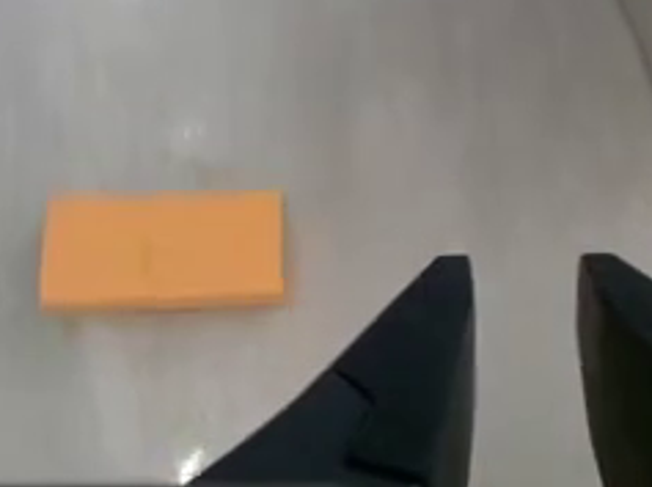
Query: Is a finger opening of 2in wide enough for the orange block located at (174, 249)?
1: Yes
2: No
Result: 1
Query: Considering only horizontal position, should the orange block located at (174, 249) be moved right or left to be centred in the frame?
1: left
2: right
Result: 2
